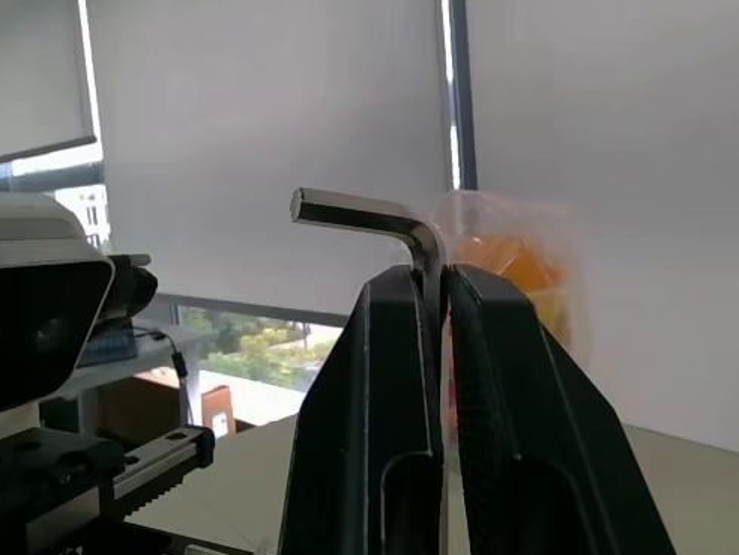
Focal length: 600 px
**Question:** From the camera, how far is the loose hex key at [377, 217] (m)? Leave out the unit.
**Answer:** 0.095

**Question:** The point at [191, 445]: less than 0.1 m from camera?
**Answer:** No

